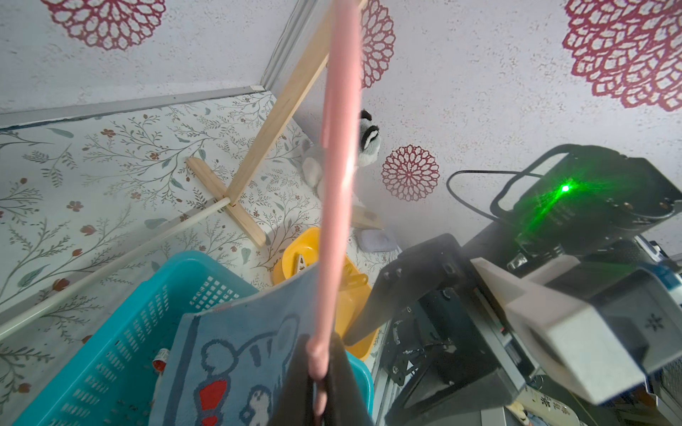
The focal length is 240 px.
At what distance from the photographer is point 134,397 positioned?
11.31 inches

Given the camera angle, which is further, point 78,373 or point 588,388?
point 78,373

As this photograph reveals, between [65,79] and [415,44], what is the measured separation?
0.712 m

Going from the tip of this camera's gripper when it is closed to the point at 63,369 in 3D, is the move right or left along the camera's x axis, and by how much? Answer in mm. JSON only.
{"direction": "left", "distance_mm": 237}

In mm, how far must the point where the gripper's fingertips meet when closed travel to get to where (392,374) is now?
540

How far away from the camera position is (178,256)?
1.013 feet

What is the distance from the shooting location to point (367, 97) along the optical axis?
0.707 meters

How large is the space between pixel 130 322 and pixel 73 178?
0.245 meters

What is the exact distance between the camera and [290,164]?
0.644 metres

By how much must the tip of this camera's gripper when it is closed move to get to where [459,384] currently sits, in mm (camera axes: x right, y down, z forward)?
(91, 59, 64)

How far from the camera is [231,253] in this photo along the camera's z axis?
43.9 centimetres

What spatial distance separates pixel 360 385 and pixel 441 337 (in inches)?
5.32

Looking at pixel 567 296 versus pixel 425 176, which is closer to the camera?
pixel 567 296

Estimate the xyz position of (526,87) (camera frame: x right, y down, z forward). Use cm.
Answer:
(46.3, -26.5, 54.3)

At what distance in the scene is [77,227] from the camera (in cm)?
33.1

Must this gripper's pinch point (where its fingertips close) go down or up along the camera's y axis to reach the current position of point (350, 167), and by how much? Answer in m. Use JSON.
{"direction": "up", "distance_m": 0.060}

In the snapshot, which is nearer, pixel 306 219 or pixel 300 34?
pixel 306 219

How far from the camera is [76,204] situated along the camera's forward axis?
0.342 meters

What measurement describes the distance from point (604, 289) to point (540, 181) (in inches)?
5.57

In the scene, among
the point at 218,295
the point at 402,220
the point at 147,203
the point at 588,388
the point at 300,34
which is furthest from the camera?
the point at 402,220

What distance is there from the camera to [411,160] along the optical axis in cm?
72.7

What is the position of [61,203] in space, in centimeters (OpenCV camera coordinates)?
(-36.8, -1.0, 33.3)

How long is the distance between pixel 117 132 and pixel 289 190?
0.340 m

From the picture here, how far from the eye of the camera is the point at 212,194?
47.3 cm

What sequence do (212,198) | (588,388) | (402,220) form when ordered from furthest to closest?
(402,220)
(212,198)
(588,388)

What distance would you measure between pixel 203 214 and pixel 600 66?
0.835m

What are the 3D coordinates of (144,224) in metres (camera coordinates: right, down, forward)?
(-0.286, 0.020, 0.381)
